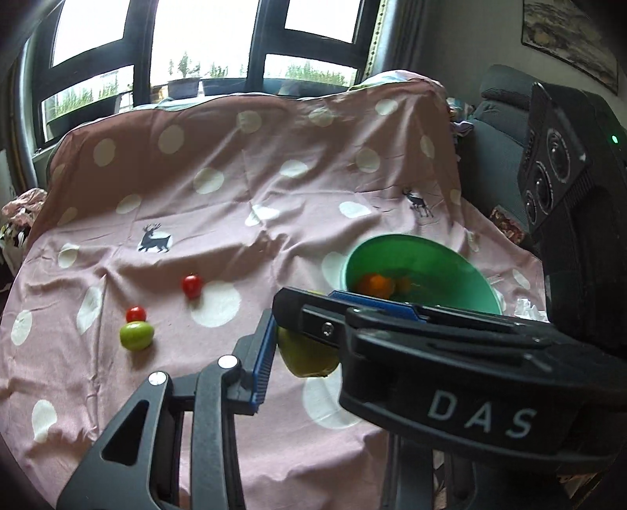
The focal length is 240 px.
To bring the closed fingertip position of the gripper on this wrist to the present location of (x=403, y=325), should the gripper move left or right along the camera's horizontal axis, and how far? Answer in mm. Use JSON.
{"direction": "right", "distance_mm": 24}

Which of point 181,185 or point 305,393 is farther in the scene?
point 181,185

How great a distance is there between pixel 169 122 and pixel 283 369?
566 mm

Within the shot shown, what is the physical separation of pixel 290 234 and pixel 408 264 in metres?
0.176

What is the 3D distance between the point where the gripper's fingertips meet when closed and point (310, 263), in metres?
0.189

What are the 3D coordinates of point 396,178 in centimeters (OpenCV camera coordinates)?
(20.9, -19.8, 56.3)

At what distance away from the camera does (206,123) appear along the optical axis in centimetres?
46.9

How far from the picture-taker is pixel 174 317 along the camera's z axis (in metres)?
0.251

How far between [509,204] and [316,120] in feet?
1.995

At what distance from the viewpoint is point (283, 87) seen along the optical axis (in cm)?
108.1

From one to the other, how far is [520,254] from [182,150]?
898mm

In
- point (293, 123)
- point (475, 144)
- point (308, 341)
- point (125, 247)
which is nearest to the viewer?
point (308, 341)

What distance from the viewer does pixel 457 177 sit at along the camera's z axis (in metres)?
0.610

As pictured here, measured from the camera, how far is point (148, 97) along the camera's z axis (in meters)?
0.724

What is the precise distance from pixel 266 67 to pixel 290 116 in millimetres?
730

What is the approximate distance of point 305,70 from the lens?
1.052m

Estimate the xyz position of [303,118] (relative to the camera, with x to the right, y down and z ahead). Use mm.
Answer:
(-28, -366, 562)

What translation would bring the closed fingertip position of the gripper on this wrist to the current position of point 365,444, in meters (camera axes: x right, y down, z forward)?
(0.041, 0.114, 0.014)

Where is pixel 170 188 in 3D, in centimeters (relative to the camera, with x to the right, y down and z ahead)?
(-30.4, -14.3, 42.9)

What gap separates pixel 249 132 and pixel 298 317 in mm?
550

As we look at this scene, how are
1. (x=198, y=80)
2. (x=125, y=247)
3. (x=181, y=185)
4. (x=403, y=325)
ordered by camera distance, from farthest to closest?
(x=198, y=80)
(x=181, y=185)
(x=125, y=247)
(x=403, y=325)

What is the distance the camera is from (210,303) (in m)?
0.277

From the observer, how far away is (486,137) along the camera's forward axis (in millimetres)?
613

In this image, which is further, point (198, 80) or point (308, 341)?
point (198, 80)

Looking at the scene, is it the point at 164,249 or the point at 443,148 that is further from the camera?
the point at 443,148

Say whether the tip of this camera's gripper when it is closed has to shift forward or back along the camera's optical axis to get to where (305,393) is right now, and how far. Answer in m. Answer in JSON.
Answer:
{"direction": "forward", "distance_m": 0.072}

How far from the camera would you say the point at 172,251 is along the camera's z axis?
12.65 inches
